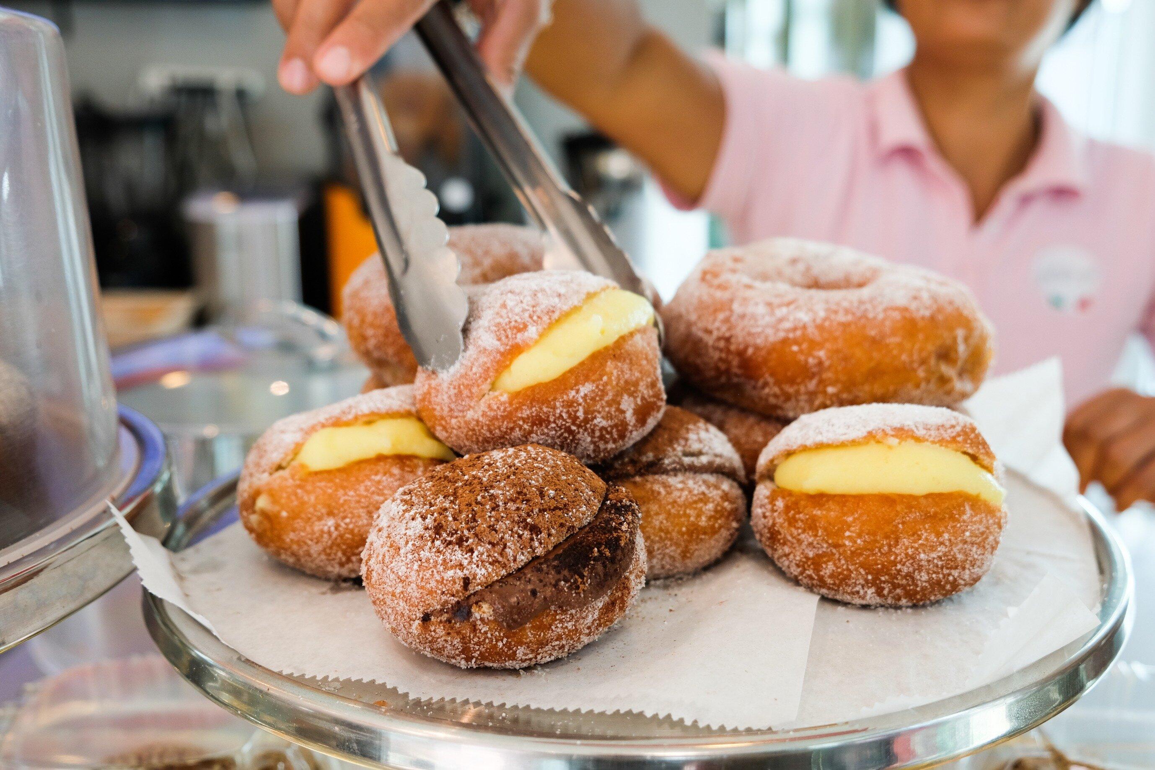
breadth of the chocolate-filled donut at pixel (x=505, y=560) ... 8 cm.
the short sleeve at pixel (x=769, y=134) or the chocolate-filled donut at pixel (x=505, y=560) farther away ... The short sleeve.
